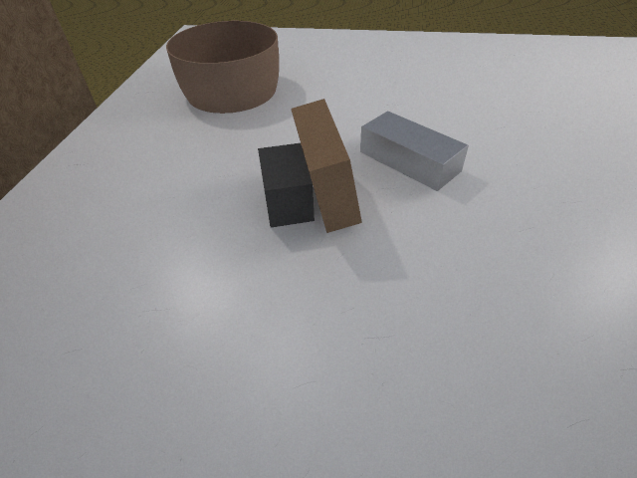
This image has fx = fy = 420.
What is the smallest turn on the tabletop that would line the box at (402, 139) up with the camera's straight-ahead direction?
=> 43 deg
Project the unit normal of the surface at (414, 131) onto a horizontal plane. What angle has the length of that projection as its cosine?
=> 90 deg
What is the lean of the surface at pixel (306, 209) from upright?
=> 0 deg
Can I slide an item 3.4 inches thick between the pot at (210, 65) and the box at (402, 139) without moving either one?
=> yes
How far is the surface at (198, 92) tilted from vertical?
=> 8 deg
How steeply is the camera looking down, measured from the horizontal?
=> 46 deg
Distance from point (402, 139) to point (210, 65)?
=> 11.3 inches
